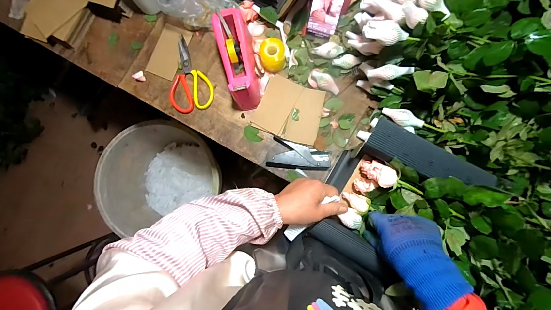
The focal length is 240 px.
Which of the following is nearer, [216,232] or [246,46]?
[216,232]

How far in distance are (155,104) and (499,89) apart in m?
0.77

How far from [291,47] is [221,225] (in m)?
0.48

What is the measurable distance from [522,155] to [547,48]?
0.21m

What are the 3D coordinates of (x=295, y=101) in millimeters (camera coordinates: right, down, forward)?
(50, -134, 605)

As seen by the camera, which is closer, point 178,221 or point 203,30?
point 178,221

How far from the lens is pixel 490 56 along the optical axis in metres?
0.42

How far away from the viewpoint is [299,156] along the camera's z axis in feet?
1.91

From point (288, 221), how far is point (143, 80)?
1.777 ft

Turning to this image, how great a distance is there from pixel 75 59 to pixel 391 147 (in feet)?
2.72

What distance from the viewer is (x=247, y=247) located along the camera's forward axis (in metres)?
0.45

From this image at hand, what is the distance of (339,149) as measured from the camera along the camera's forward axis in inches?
23.50

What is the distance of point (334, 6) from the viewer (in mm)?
566

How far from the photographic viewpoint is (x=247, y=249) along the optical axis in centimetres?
44.3

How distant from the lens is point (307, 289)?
10.29 inches

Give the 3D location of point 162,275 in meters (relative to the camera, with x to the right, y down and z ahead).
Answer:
(-0.137, 0.147, 0.293)

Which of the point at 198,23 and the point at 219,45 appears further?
the point at 198,23

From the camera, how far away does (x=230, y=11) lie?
53.3cm

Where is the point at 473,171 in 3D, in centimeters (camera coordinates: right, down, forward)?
(32.8, 2.8, 39.9)

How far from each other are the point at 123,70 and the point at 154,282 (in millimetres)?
585

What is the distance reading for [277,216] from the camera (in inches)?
14.64

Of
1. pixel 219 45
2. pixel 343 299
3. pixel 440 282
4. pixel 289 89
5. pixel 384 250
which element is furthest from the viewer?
pixel 289 89

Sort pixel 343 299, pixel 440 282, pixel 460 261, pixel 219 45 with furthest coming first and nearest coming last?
pixel 219 45
pixel 460 261
pixel 440 282
pixel 343 299
